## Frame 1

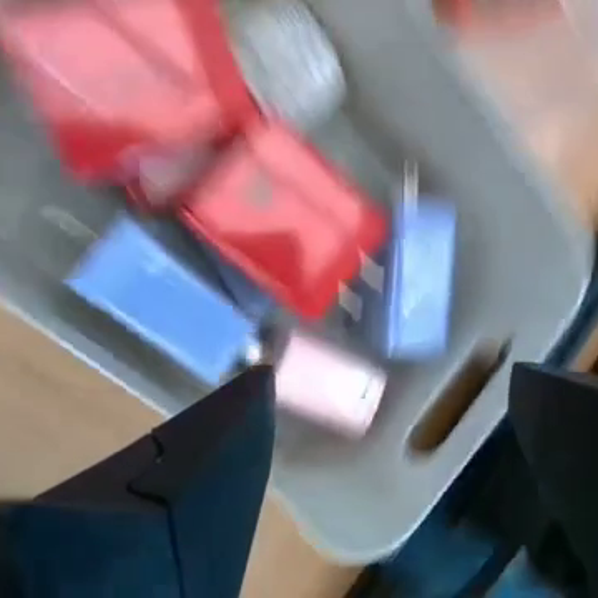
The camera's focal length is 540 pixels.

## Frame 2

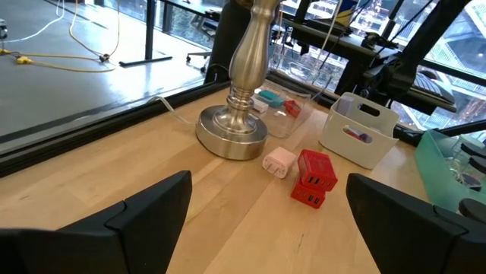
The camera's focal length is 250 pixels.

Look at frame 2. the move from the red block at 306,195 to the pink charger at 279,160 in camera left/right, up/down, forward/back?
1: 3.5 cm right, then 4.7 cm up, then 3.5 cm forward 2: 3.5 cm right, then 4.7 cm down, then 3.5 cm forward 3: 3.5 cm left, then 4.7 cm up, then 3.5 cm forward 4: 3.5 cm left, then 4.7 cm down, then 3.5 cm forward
3
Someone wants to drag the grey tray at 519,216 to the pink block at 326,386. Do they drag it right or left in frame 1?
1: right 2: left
2
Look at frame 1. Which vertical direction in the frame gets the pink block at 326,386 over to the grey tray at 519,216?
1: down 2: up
2
